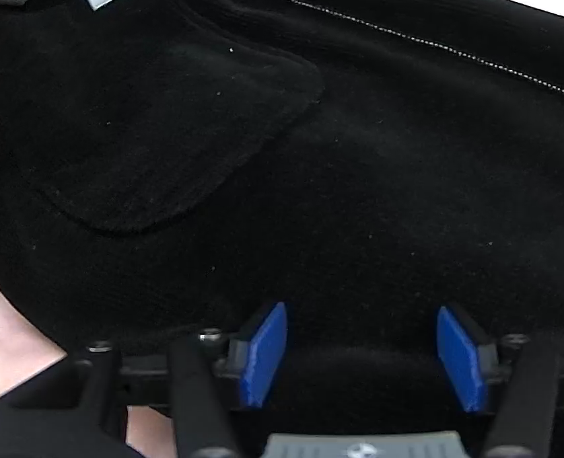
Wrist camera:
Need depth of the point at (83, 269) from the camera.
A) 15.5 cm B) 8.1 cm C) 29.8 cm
A
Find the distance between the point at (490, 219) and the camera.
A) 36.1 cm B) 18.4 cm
B
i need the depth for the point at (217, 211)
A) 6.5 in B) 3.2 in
A
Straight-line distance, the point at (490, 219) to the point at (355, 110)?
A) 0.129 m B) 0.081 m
B
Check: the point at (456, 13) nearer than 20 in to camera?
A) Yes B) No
A
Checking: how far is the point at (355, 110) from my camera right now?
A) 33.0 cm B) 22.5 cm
B
